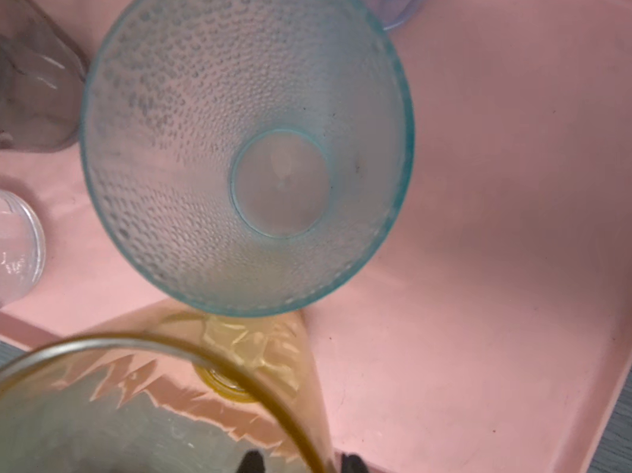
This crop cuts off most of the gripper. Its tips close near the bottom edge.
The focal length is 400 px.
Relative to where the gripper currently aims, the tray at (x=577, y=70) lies 14.0cm to the right and 7.1cm up.
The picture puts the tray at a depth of 20.1cm.
